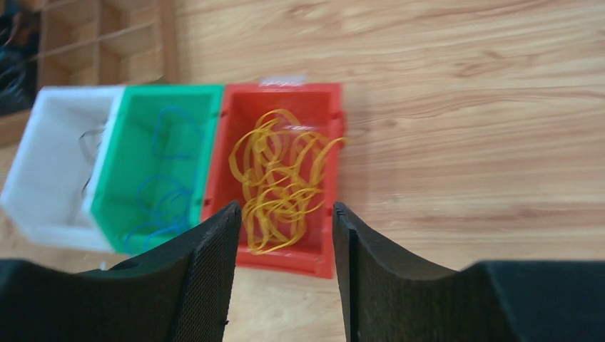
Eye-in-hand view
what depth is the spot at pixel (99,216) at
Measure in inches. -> 12.0 inches from the camera.
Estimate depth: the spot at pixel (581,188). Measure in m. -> Depth: 0.293 metres.
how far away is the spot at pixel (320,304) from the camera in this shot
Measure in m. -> The depth is 0.311 metres.
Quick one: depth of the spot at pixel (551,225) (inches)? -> 11.4 inches, roughly.
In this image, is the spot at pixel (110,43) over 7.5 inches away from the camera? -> yes
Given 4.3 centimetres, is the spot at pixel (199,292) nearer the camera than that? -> no
